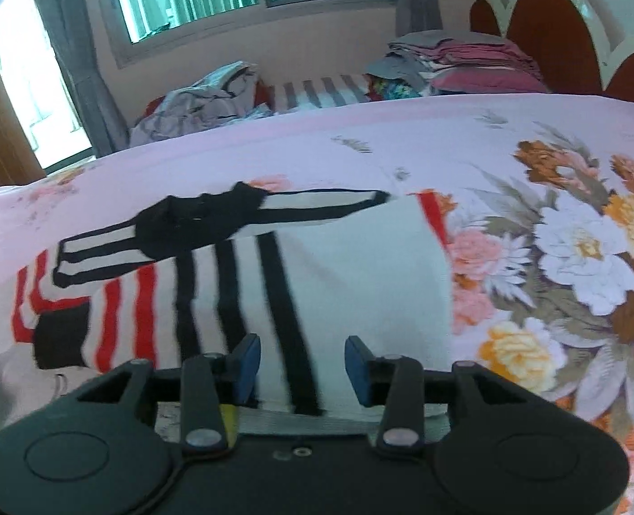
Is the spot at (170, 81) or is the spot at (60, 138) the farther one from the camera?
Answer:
the spot at (60, 138)
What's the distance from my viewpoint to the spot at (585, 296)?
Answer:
roughly 20.3 cm
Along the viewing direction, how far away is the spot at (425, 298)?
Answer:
roughly 22.2 cm
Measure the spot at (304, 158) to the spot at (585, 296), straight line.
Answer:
roughly 33.8 cm
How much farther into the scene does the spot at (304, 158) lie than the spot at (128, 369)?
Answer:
roughly 31.9 cm
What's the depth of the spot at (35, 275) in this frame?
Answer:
roughly 30.5 cm
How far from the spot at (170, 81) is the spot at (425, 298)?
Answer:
roughly 187.9 cm
